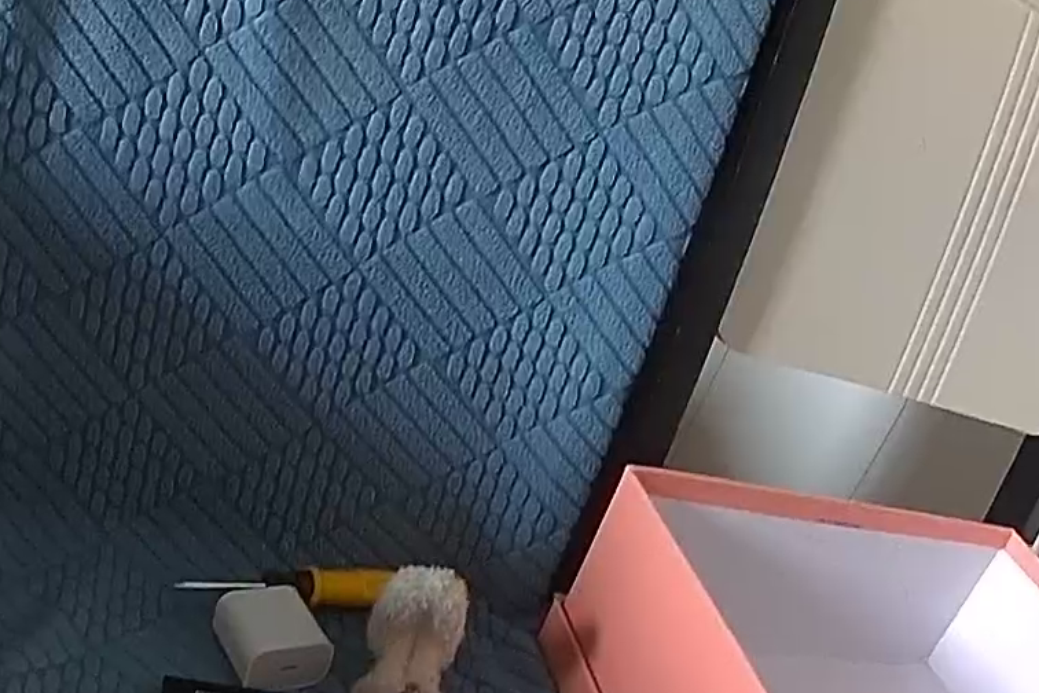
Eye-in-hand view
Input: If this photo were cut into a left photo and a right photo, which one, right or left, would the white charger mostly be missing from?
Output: Right
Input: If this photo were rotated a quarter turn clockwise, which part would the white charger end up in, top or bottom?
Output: Top
